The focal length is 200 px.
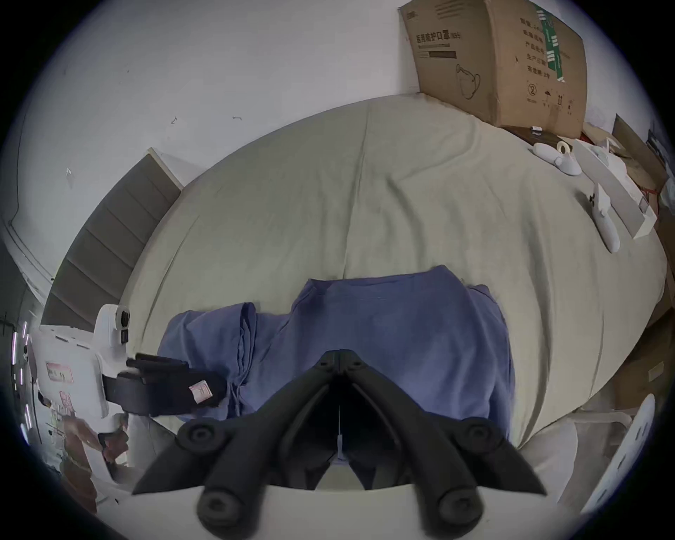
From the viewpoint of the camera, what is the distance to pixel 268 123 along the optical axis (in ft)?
2.65

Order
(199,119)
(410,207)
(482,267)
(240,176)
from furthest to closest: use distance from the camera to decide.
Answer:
(199,119) > (240,176) > (410,207) > (482,267)

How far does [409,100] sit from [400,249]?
775 millimetres

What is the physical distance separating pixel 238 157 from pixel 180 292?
27.57 inches

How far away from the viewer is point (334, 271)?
0.761 ft

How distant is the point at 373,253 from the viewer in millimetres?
229

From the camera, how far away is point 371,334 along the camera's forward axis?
0.16 m

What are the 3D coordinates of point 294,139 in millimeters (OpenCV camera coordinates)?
(-151, -460, 593)

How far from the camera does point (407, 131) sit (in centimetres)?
39.2

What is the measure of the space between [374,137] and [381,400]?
0.51 metres

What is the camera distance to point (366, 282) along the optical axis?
0.21 m

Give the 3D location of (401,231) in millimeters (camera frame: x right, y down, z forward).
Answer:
(78, -48, 233)

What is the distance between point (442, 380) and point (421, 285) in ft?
0.29

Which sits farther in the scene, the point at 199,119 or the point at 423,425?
the point at 199,119

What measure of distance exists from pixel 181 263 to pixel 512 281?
604mm

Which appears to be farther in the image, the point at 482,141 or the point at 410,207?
the point at 482,141

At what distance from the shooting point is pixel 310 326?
17.7 cm

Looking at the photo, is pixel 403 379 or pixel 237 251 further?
pixel 237 251

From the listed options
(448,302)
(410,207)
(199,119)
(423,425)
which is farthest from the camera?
(199,119)

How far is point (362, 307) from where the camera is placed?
7.01 inches

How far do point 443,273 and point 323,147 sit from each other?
44.7cm

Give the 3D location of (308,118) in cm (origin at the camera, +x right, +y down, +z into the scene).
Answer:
(-13.2, -70.1, 74.6)

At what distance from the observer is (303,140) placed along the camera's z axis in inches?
21.44
